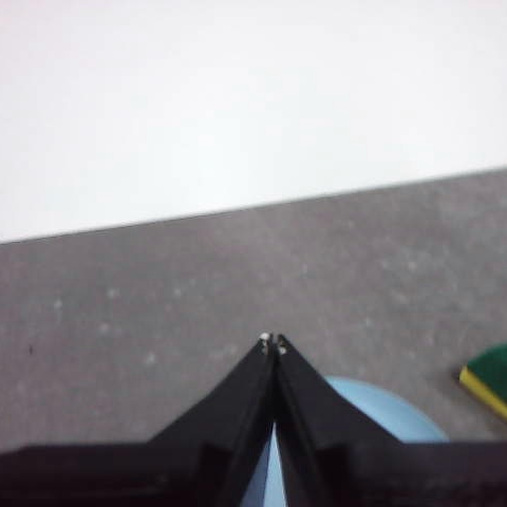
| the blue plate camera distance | 43.4 cm |
